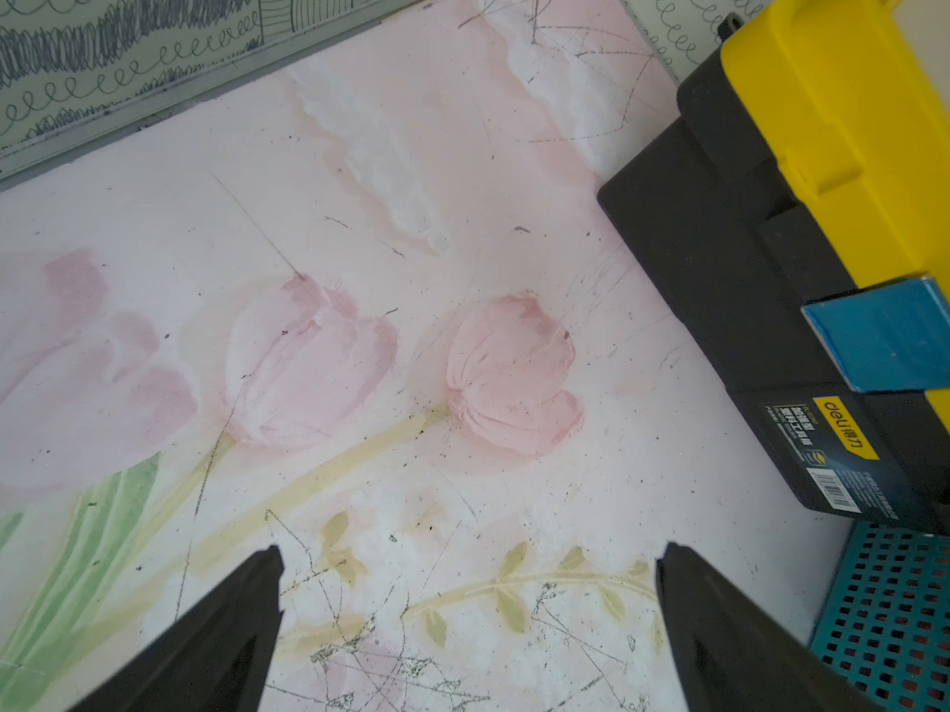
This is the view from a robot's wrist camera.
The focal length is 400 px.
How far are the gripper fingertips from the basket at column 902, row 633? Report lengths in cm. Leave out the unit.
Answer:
39.1
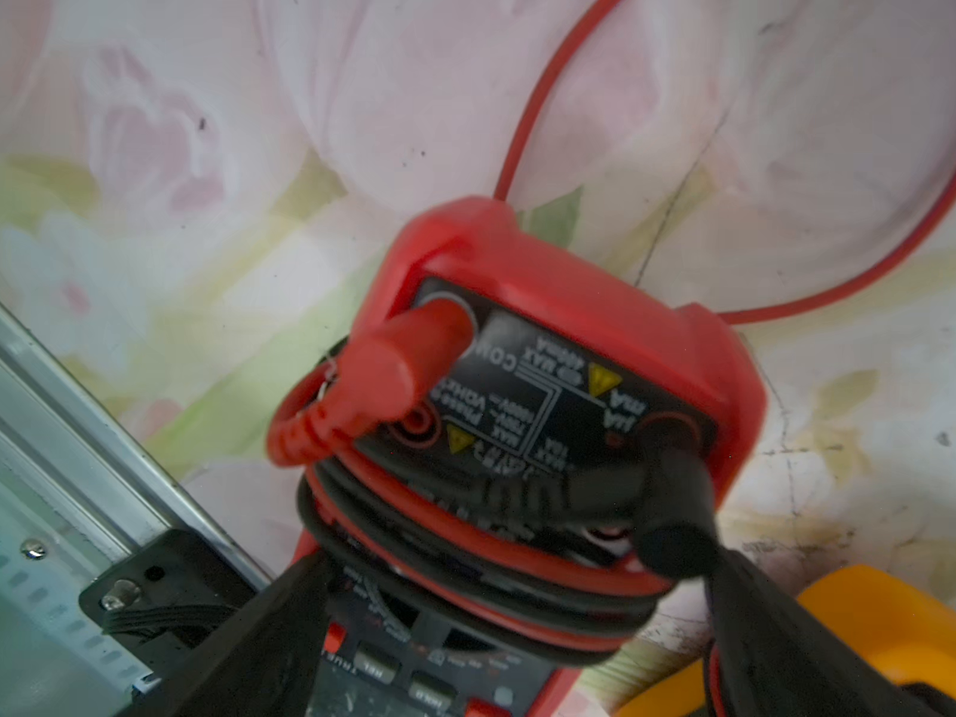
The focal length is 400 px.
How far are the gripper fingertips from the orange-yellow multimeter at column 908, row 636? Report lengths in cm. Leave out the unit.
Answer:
10.3
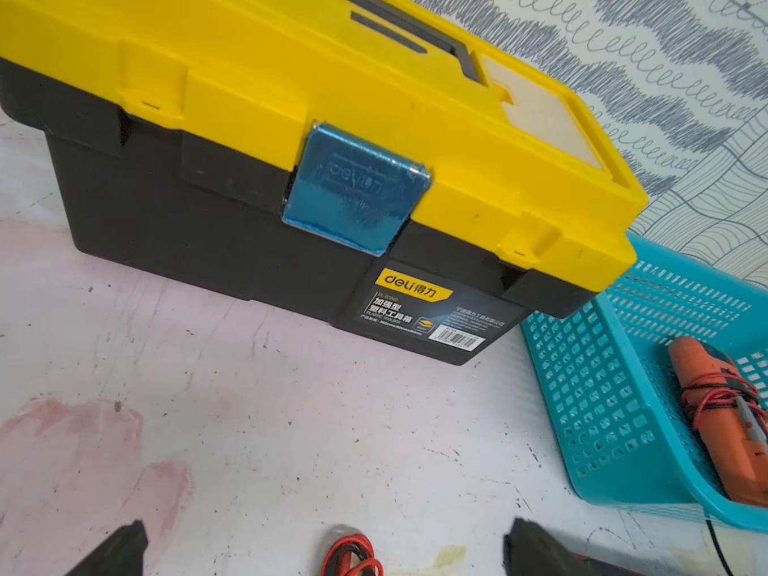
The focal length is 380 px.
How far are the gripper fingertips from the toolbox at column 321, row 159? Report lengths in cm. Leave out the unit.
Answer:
15.8
